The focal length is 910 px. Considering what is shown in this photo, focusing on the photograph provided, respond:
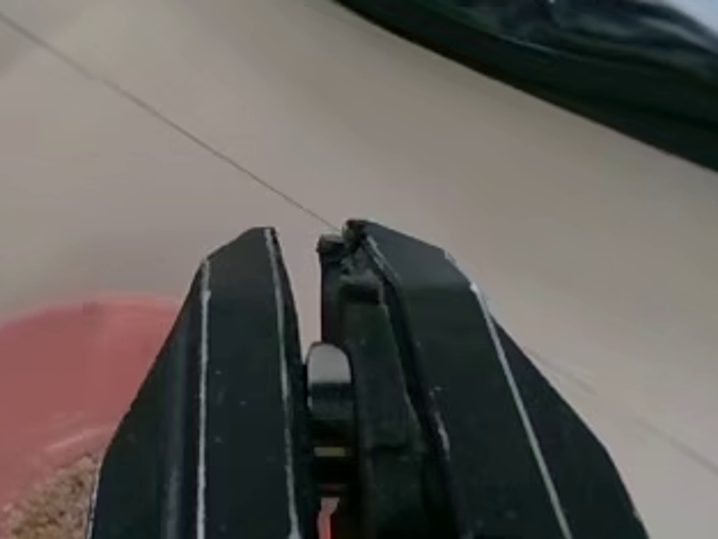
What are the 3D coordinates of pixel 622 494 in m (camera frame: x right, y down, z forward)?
(0.018, 0.015, 0.067)

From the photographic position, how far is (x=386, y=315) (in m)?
0.08

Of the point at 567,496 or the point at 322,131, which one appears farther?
the point at 322,131

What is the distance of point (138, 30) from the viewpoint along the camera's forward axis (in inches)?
13.64

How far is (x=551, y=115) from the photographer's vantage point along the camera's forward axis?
39.8 centimetres

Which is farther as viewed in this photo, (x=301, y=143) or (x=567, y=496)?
(x=301, y=143)

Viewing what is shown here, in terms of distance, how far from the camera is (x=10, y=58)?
1.020 ft

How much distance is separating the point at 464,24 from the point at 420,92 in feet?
0.12

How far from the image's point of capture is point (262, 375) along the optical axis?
0.07 meters

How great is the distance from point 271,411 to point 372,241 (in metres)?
0.03

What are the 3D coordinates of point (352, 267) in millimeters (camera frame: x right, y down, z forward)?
(-1, 0, 88)

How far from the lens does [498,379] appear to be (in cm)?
7.1

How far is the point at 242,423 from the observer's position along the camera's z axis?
0.209 feet

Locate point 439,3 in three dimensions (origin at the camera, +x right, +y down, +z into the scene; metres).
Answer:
(0.032, -0.106, 0.362)

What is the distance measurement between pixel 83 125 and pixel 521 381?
0.875 feet

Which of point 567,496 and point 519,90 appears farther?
point 519,90

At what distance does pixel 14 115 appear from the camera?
297 mm

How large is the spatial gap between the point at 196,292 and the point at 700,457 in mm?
268

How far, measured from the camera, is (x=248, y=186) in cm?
32.0

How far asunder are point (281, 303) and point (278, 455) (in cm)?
1.9
